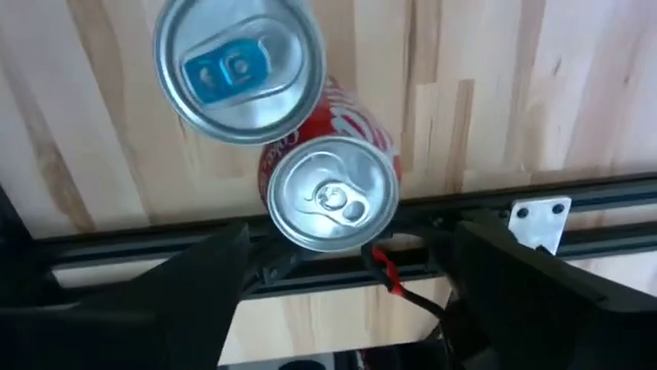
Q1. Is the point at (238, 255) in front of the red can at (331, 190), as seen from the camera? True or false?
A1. True.

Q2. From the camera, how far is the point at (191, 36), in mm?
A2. Approx. 98 millimeters.

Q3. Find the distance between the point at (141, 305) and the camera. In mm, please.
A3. Approx. 57 millimeters.

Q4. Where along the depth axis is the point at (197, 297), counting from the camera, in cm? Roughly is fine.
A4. Approx. 7 centimeters.

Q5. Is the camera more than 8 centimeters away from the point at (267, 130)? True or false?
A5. True.

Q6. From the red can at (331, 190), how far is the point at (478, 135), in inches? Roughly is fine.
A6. Approx. 7 inches.

